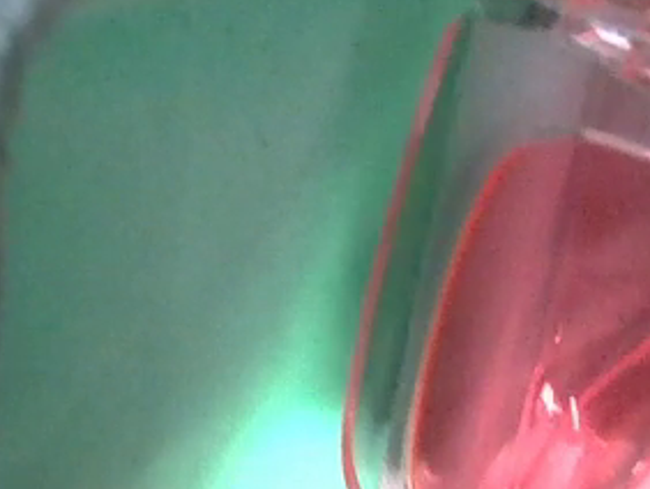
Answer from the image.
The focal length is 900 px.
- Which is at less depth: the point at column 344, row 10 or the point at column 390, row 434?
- The point at column 344, row 10
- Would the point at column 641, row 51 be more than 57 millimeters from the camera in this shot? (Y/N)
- Y
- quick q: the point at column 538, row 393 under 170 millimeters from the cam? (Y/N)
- Y
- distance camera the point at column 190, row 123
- Approx. 68 millimeters
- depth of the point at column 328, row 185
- Approx. 96 millimeters
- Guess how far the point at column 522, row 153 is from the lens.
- Approx. 97 millimeters
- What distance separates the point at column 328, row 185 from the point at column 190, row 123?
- Approx. 29 millimeters
